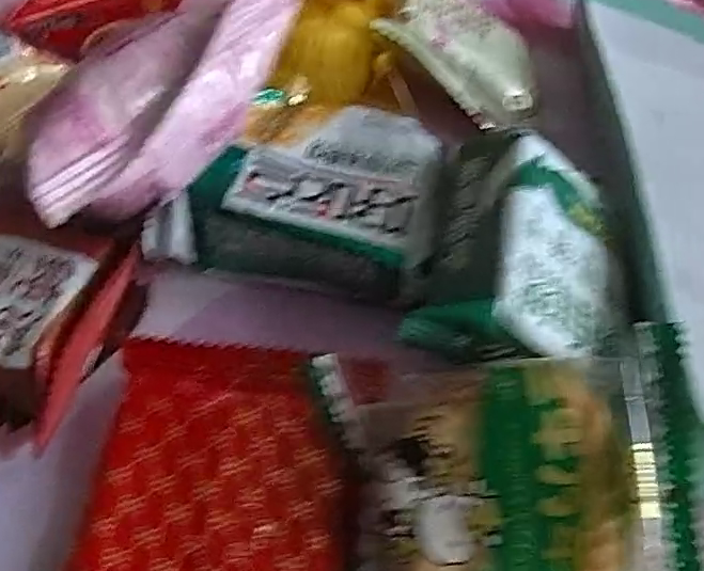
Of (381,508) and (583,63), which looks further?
(583,63)

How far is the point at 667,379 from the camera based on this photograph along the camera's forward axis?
11.8cm

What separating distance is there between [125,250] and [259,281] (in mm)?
36

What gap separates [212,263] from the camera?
6.44 inches

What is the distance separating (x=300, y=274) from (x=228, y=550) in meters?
0.071

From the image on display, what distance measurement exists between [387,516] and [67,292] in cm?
8.2

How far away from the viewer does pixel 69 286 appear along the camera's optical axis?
0.442 ft

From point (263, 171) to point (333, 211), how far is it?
0.067 feet

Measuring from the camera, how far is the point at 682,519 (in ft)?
0.342

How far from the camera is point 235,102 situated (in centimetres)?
12.7

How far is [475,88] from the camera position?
203 mm

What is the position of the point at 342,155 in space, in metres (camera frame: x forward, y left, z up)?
(0.166, 0.002, 0.033)

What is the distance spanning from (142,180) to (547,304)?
0.081 metres

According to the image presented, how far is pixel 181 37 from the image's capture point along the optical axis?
118 millimetres

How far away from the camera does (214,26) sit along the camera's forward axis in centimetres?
12.0

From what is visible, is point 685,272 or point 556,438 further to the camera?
point 685,272

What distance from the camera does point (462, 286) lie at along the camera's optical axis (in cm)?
13.2

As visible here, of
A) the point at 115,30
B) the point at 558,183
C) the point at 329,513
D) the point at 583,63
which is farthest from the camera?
the point at 583,63

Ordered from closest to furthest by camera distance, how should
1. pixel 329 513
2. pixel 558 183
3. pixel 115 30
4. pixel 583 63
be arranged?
pixel 329 513 → pixel 558 183 → pixel 115 30 → pixel 583 63

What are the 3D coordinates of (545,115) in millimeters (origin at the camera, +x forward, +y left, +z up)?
(225, -69, 64)

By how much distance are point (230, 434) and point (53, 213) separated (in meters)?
0.057

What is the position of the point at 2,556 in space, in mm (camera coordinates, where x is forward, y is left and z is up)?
(115, 73, -54)

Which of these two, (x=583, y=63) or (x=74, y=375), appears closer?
(x=74, y=375)
